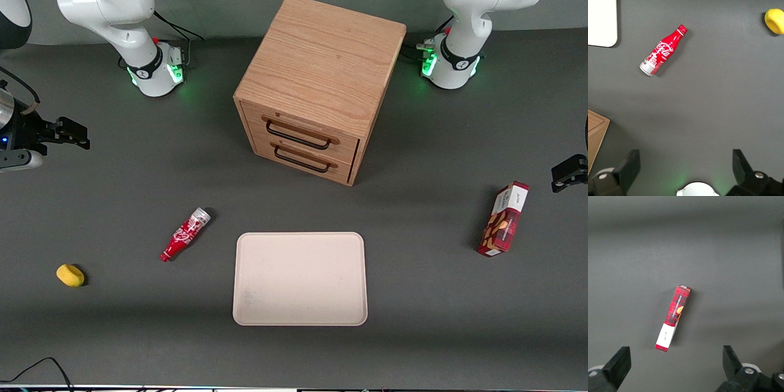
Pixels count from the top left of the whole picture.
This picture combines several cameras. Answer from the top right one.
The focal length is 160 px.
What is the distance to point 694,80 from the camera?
548 millimetres

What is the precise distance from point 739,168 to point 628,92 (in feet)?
1.748

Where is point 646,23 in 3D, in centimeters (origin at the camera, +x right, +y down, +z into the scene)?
(-12.8, -24.1, 51.1)

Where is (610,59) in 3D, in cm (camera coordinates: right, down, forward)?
(-25.9, -13.4, 55.1)

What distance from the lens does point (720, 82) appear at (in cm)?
54.2

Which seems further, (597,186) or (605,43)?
(605,43)

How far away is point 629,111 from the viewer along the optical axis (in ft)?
1.962

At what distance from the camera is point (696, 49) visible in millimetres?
520

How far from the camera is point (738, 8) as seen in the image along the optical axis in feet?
1.567

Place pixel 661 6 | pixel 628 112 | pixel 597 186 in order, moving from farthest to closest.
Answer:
1. pixel 628 112
2. pixel 661 6
3. pixel 597 186

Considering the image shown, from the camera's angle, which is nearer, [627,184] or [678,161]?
[627,184]

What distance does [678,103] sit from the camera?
1.886 feet

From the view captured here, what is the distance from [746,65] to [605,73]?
0.490m

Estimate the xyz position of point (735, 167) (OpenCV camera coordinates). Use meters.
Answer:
(0.040, 0.056, 0.124)

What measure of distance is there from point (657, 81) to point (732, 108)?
0.286 meters

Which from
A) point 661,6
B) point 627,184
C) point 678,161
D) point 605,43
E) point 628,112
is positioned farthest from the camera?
point 678,161

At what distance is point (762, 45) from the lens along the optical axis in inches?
19.68

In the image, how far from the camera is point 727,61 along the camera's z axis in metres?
0.522

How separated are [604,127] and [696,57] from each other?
41.6cm

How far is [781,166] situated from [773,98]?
0.978 feet

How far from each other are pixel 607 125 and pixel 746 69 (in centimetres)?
54.6

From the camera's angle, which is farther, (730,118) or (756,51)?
(730,118)

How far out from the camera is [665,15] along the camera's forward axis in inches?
19.69
